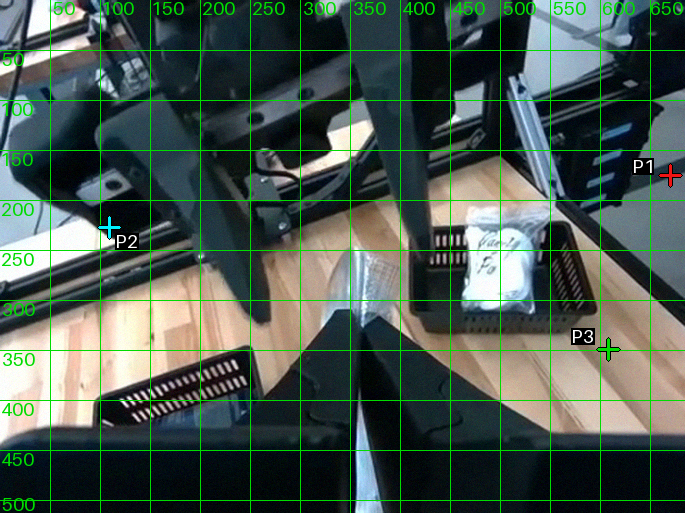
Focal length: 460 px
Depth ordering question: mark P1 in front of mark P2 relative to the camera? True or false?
false
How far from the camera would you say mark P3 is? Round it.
43 cm
